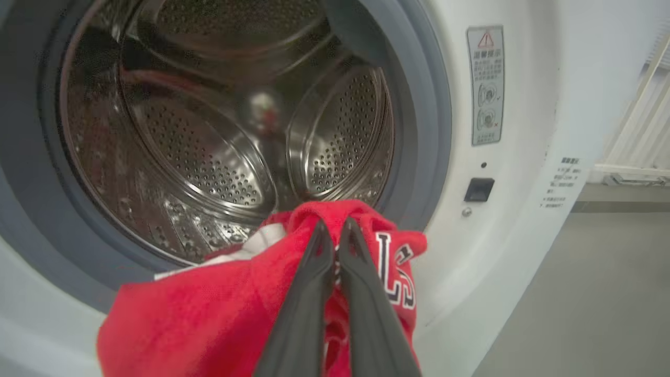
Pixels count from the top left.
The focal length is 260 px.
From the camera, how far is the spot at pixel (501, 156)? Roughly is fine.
20 cm.

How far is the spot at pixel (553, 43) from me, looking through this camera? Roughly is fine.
15 cm.

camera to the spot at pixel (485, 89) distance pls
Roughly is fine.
17 cm.

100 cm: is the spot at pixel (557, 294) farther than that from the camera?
No.

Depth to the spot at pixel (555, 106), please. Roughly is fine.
17 cm.

